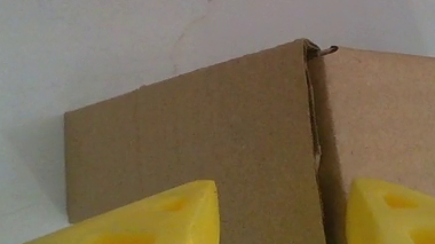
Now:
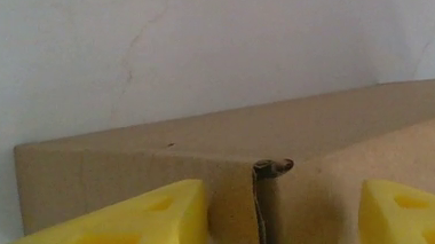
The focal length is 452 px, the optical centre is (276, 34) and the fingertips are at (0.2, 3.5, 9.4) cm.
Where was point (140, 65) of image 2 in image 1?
[184, 60]
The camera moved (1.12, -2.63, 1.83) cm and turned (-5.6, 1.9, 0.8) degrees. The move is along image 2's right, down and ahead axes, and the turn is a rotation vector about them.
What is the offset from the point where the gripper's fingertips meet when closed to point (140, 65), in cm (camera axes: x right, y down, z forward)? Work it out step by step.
In image 1: (184, 60)
Lens distortion: small
Without the rotation = (184, 60) rotated by (5.6, -1.9, -0.8) degrees = (168, 17)
Parallax in y = 17 - 65 = -48 px
Pixels from centre = 17 - 34 = -17 px
Depth = (focal length * move down - pixels from centre * move ahead) / parallax = (452 * (-2.63) - (-17) * 1.83) / (-48) = (-1188.76 - (-31.11)) / (-48) = -1157.65 / (-48) = 24.1 cm
Right of the camera = (x - centre x) * depth / focal length = (140 - 276) * 24.1 / 452 = -7.3 cm
Down from the camera = (y - centre y) * depth / focal length = (65 - 34) * 24.1 / 452 = 1.7 cm
From the fingertips = (right, down, depth) - fingertips = (-7.3, 1.7, 24.1) - (0.2, 3.5, 9.4) = (-7.5, -1.8, 14.7) cm
If I closed now, would that point be between the fingertips? no
